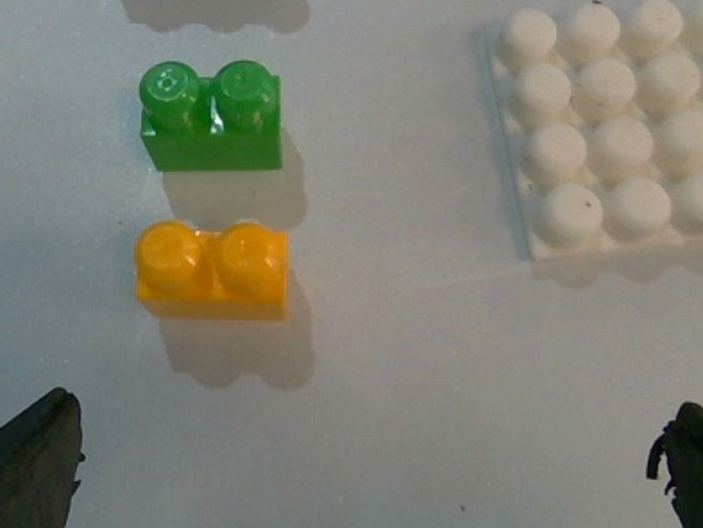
[request] narrower than 0.11 metres, the green brick? Write 1 for yes and 0 for no.
[reply] 1
[request] If I'm looking through this camera, how far away is the green brick? No need to be exact. Answer in a sentence.
[reply] I'd estimate 0.31 metres.
[request] The yellow block — depth? No need to be exact. Tell me briefly.
[reply] Depth: 0.28 metres.
